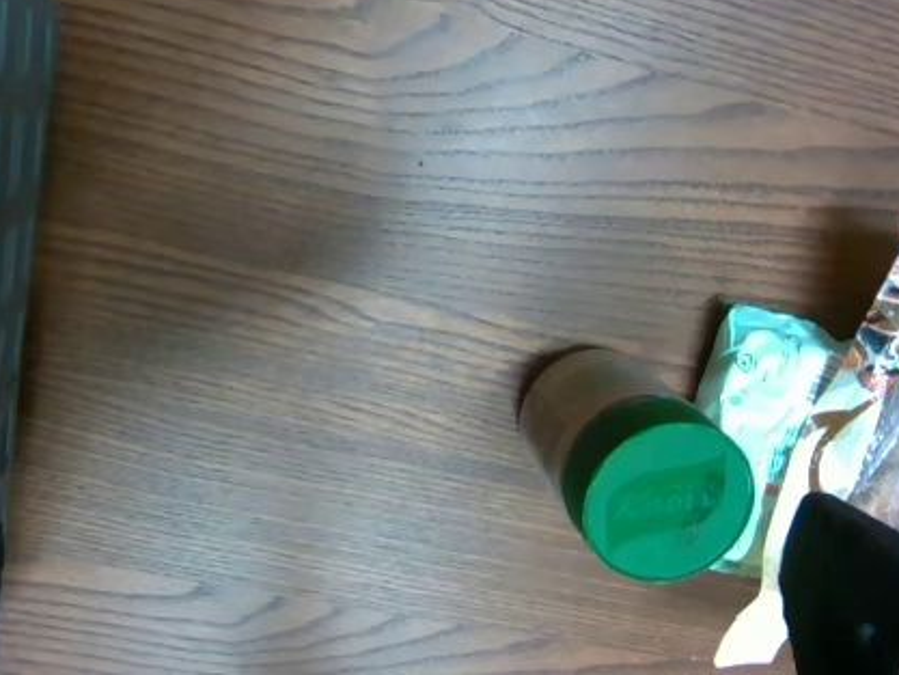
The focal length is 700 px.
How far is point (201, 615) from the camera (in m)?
0.350
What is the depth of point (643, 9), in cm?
29.6
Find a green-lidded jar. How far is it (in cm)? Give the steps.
Position in the image: (645, 469)
Endpoints: (540, 373), (721, 555)
Span in the image = √((721 − 540)² + (555 − 373)²) = 257 px
Actual span ≈ 10.1 cm
Depth = focal length × actual span / span in the image = 700 × 10.1 / 257 = 27.5 cm
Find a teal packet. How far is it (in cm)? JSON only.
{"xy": [770, 365], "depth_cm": 31.1}
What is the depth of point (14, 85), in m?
0.232
